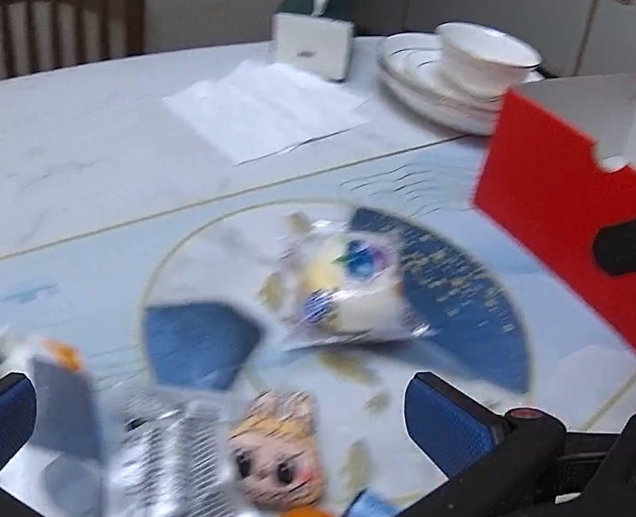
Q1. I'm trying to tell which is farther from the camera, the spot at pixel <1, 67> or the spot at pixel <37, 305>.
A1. The spot at pixel <1, 67>

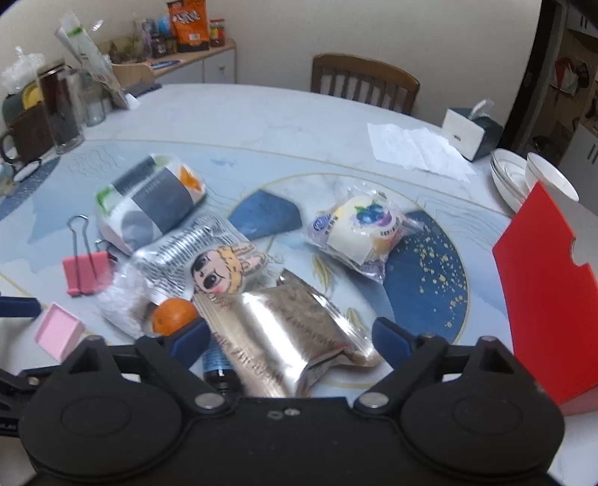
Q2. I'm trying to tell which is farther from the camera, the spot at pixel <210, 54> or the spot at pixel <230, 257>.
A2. The spot at pixel <210, 54>

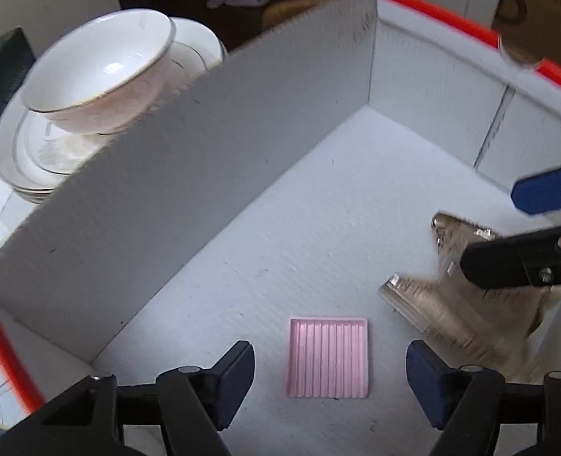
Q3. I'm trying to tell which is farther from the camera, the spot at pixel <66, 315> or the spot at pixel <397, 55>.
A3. The spot at pixel <397, 55>

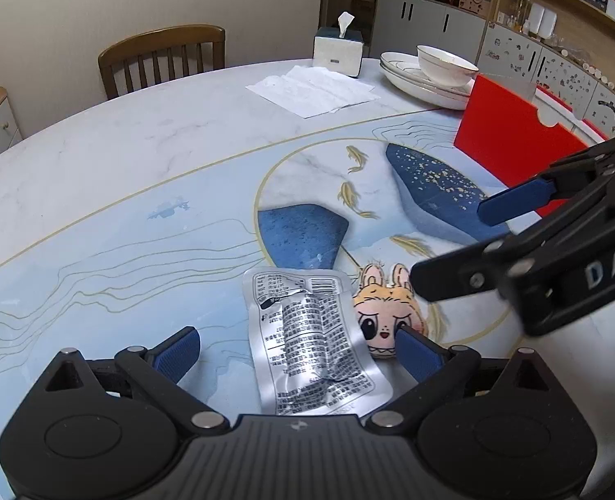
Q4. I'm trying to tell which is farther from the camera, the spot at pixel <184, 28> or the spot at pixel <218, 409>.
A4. The spot at pixel <184, 28>

